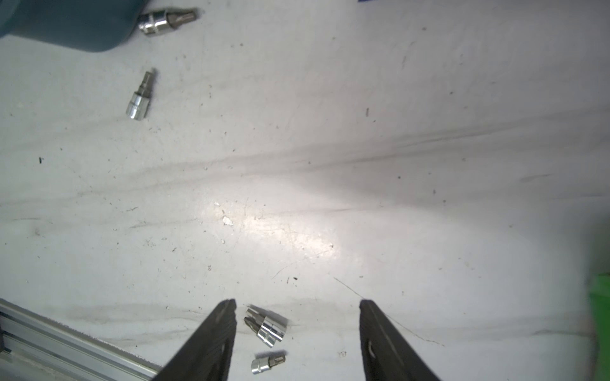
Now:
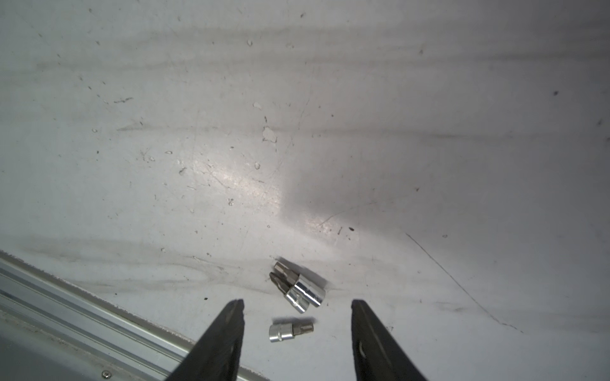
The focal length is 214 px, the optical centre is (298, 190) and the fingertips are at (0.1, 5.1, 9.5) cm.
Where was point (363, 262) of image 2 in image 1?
[309, 302]
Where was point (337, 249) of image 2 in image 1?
[289, 294]
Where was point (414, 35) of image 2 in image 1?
[303, 154]
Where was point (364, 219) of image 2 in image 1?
[302, 271]
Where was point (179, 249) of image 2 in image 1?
[178, 305]
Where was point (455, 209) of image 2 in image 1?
[362, 257]
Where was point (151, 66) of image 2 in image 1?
[148, 187]
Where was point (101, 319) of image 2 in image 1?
[127, 369]
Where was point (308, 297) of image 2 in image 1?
[272, 334]
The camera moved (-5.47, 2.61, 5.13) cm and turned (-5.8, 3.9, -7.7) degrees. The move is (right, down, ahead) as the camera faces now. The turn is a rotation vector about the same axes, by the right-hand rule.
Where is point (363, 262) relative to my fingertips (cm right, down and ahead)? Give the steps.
In image 1: (309, 302)
Lens distortion: small
With the camera's turn undone = (309, 302) rotated by (5.8, -3.9, 7.7) degrees = (281, 275)
Shift in x = 281 - 363 = -82 px
Pixels from centre = 281 - 298 = -17 px
Depth = (focal length * move right - pixels from centre * move ahead) / shift = (214 * (-5.47) - (-17) * 5.13) / (-82) = (-1170.58 - (-87.21)) / (-82) = -1083.37 / (-82) = 13.2 cm
Right of the camera: about 4.0 cm
Down from the camera: about 4.2 cm
From the fingertips = (right, down, depth) - fingertips = (4.0, 4.2, 13.2) - (0.1, 5.1, 9.5) = (3.9, -0.9, 3.7) cm
Would closing now pinch that exact spot? no
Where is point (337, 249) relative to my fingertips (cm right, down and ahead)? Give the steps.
In image 1: (289, 294)
Lens distortion: small
With the camera's turn undone = (289, 294) rotated by (5.8, -3.9, 7.7) degrees = (263, 266)
Shift in x = 263 - 337 = -74 px
Pixels from centre = 263 - 298 = -35 px
Depth = (focal length * move right - pixels from centre * move ahead) / shift = (214 * (-5.47) - (-35) * 5.13) / (-74) = (-1170.58 - (-179.55)) / (-74) = -991.03 / (-74) = 13.4 cm
Right of the camera: about 2.5 cm
Down from the camera: about 3.4 cm
From the fingertips = (right, down, depth) - fingertips = (2.5, 3.4, 13.4) - (0.1, 5.1, 9.5) = (2.4, -1.7, 3.9) cm
Would closing now pinch that exact spot? no
